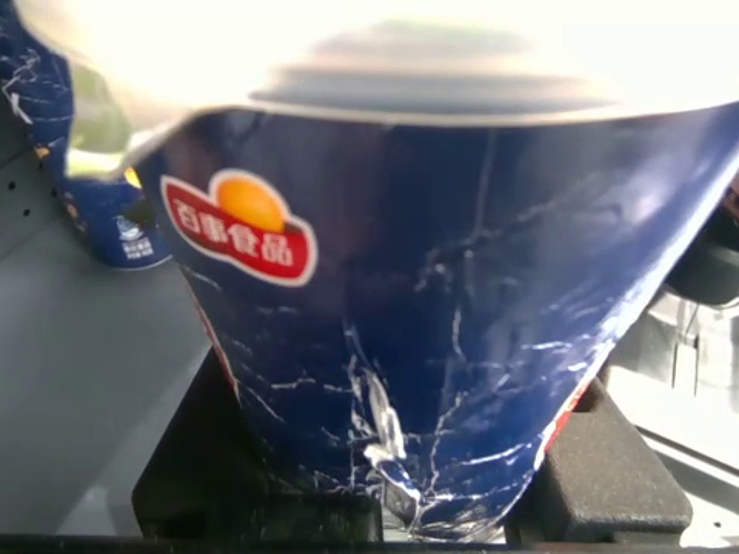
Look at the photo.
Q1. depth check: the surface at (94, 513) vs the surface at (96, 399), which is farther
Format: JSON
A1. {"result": "surface at (96, 399)"}

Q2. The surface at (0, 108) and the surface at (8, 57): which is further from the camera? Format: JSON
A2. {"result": "surface at (0, 108)"}

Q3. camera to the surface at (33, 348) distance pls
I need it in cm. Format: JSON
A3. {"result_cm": 28.4}

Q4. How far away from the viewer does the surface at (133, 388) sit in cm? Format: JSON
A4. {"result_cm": 28.0}

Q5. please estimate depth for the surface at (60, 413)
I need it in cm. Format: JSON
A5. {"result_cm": 26.4}

